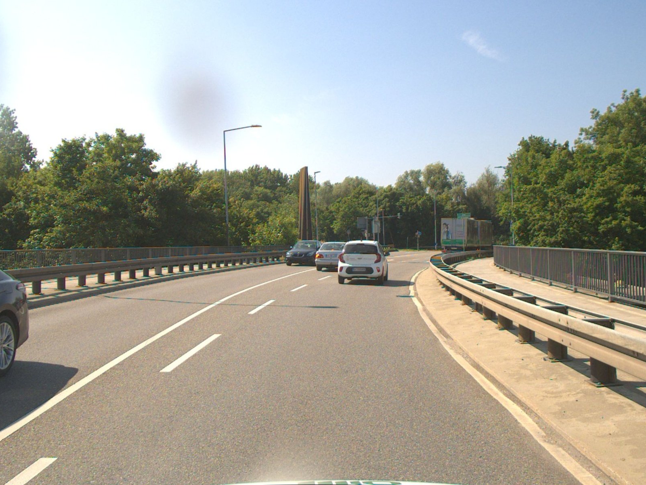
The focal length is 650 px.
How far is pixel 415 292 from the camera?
63.6 ft

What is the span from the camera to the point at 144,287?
20.9m

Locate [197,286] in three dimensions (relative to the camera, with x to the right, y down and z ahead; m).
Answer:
(-4.18, 1.38, 21.59)

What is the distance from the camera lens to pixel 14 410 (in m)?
6.01

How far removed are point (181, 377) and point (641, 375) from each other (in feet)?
15.6

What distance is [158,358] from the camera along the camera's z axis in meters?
8.66

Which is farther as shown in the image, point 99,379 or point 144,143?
point 144,143

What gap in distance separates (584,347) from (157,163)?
44.5m

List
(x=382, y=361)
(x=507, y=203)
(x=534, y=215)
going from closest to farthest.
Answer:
1. (x=382, y=361)
2. (x=534, y=215)
3. (x=507, y=203)

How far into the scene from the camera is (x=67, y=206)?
39.2 meters

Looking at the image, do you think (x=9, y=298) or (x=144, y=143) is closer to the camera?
(x=9, y=298)

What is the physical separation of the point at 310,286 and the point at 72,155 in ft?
91.6

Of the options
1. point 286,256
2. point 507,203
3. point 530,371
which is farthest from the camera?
point 507,203

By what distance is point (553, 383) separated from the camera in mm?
6737

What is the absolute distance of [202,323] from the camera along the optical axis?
1218 centimetres

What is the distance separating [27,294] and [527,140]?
78808 millimetres

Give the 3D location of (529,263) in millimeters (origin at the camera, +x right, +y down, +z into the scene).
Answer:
(6600, 653, 20962)

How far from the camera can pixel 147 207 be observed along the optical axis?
1659 inches

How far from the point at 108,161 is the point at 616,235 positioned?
3930 cm

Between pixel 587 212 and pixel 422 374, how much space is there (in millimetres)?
47745

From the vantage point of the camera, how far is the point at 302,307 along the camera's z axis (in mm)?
15024

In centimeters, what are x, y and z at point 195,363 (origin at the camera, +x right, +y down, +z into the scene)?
(-162, 146, 827)

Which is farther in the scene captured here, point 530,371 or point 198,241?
point 198,241
